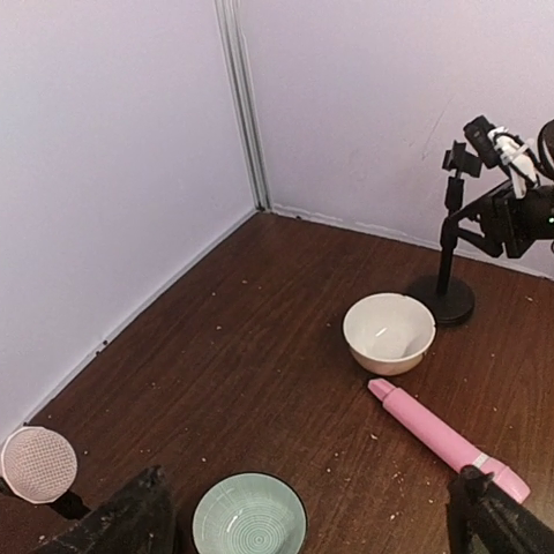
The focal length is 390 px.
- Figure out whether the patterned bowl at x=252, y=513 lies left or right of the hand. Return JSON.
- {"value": "left"}
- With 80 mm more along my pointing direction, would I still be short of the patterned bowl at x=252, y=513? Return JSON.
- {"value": true}
